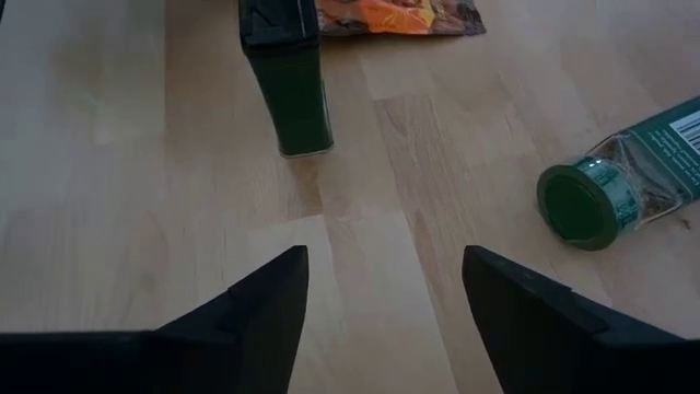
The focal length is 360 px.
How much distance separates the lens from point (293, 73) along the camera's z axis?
15.2cm

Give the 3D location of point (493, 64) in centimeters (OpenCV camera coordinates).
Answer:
(9.6, -9.1, 23.8)

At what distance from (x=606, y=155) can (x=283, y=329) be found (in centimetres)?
16.5

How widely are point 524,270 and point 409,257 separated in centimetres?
10.1

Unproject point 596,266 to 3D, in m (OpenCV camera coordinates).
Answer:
(0.127, 0.035, 0.181)

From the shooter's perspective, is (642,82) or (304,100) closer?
(304,100)

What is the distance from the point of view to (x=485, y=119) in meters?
0.219

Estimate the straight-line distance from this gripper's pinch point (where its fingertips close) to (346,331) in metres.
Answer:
0.076

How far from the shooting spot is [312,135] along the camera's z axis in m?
0.194

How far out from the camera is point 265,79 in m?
0.152

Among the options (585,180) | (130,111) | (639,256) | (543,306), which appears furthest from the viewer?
(130,111)

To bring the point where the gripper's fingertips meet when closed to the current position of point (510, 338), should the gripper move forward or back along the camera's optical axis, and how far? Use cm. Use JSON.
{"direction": "back", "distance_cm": 3.0}

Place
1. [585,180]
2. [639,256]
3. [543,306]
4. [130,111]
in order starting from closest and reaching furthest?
[543,306] < [585,180] < [639,256] < [130,111]

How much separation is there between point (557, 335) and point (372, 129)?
0.554 ft

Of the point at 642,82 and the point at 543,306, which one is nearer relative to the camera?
the point at 543,306

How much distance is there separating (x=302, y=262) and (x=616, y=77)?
254mm

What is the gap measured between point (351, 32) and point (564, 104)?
0.475 ft

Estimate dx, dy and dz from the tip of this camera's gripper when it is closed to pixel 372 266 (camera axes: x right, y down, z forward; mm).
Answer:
(0, 16, 73)

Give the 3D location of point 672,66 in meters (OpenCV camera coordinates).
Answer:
(0.215, -0.089, 0.236)

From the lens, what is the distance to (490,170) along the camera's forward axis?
20.5cm

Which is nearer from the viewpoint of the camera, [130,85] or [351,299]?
[351,299]

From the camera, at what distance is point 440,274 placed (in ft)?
0.593

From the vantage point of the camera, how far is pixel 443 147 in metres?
0.211

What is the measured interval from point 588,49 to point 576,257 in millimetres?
154

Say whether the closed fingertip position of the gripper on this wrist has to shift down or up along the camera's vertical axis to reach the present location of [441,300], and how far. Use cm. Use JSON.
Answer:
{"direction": "down", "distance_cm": 3.2}

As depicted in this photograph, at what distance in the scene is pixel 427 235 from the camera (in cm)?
18.9

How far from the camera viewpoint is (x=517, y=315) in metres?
0.076
